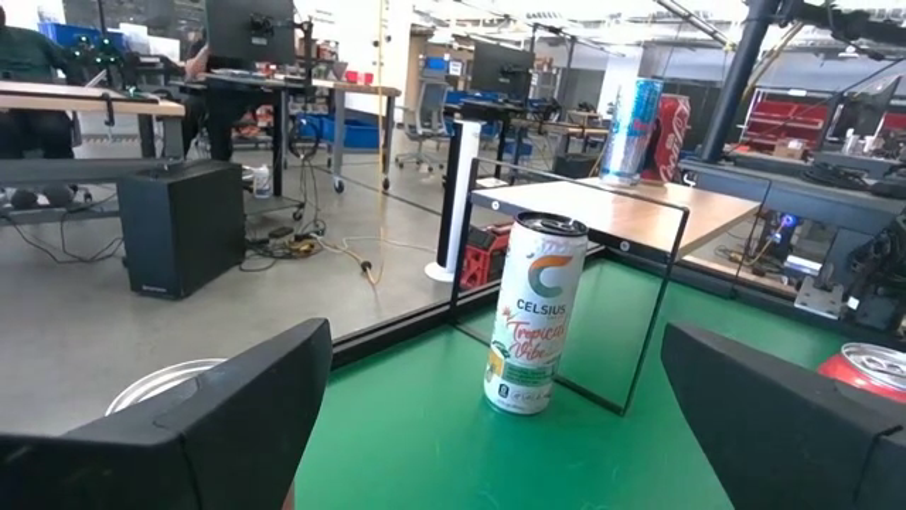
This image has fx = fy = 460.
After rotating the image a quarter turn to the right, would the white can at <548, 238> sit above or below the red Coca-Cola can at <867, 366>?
Above

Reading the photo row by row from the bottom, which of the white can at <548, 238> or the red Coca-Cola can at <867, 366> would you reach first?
The red Coca-Cola can

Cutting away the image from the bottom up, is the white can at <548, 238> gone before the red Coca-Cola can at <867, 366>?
No

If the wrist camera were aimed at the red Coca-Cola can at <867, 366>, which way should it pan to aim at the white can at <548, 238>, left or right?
Left

